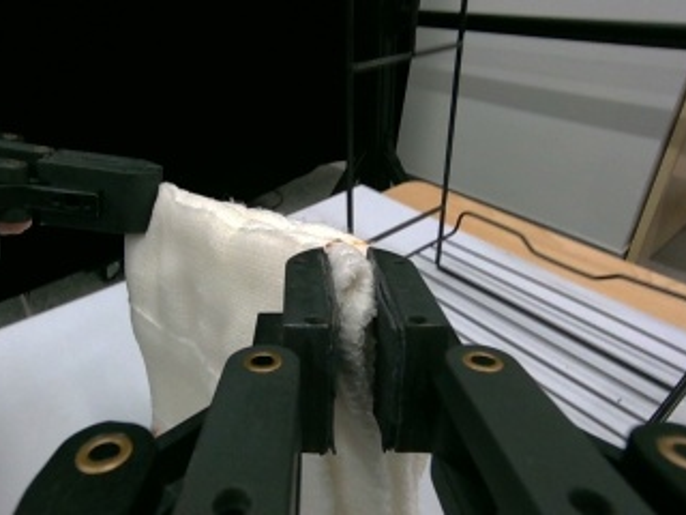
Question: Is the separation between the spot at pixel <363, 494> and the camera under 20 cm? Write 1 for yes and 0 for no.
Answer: 1

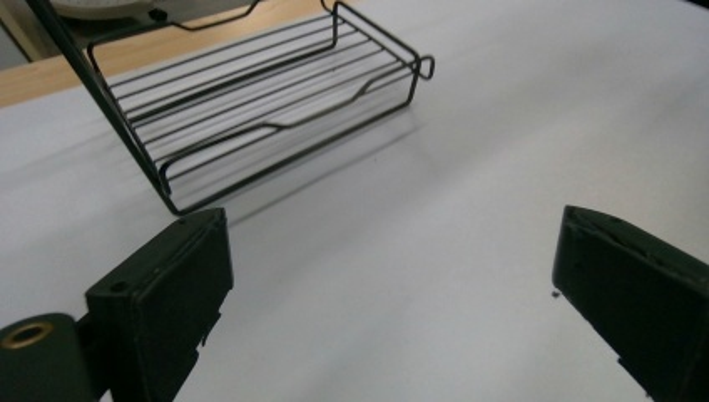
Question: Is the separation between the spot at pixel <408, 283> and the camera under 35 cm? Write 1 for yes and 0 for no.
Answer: 1

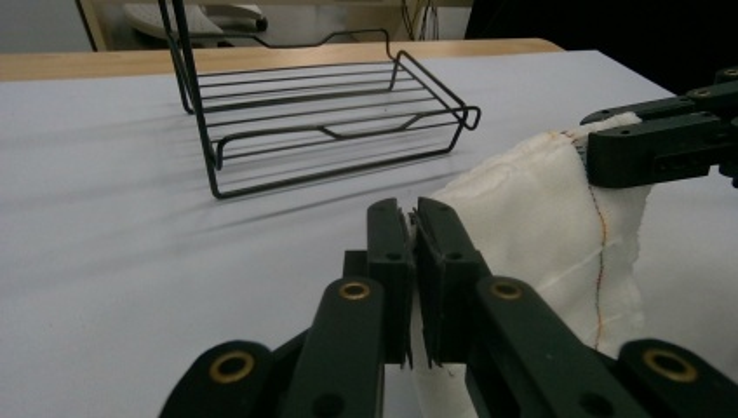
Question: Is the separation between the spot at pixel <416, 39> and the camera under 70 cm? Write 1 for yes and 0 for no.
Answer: 0

